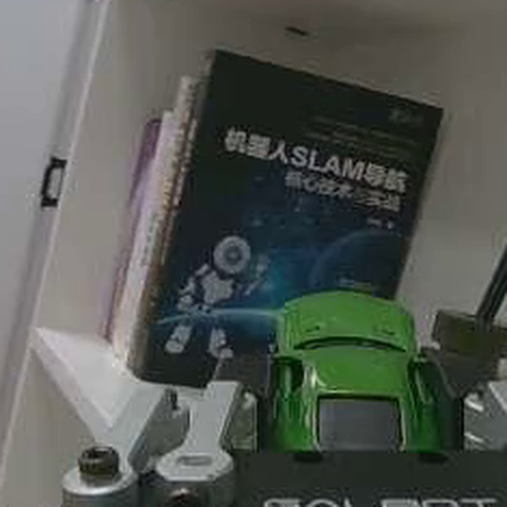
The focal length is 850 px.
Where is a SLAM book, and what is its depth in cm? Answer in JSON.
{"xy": [292, 199], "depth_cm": 66.6}
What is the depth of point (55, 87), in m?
2.130
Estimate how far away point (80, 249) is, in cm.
77.4
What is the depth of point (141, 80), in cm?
79.1
